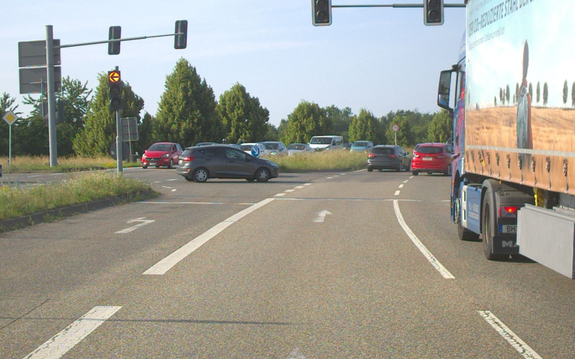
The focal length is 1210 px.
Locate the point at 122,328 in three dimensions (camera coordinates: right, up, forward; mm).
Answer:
(-1383, -1243, 10092)

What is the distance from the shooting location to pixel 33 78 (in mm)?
62160

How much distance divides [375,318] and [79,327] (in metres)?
2.66

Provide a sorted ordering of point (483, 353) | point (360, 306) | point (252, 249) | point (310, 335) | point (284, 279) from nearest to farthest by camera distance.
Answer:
point (483, 353), point (310, 335), point (360, 306), point (284, 279), point (252, 249)

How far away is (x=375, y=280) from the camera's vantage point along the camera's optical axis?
1390cm

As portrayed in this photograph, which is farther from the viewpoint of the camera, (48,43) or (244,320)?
(48,43)

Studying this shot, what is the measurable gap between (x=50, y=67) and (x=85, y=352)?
54.4 metres

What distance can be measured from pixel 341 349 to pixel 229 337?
1.00 metres

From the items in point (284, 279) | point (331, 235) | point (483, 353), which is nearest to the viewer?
point (483, 353)

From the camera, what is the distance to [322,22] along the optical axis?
39.6 metres

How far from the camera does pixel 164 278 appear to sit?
13948mm

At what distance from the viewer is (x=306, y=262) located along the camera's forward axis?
15852mm

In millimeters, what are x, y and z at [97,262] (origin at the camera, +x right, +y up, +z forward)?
(-2464, -1074, 15610)

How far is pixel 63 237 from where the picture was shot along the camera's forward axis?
19476mm

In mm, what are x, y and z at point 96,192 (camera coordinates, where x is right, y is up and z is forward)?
(-4689, -312, 29539)

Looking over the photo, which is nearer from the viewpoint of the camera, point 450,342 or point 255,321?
point 450,342

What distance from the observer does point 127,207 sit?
28.6 m

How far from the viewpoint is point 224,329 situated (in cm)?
998

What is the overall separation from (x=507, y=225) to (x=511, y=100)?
5.55 feet

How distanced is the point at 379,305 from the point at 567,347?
2635mm

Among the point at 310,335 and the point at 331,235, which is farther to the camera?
the point at 331,235

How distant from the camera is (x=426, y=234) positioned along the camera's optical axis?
21070mm

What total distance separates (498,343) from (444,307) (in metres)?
2.18
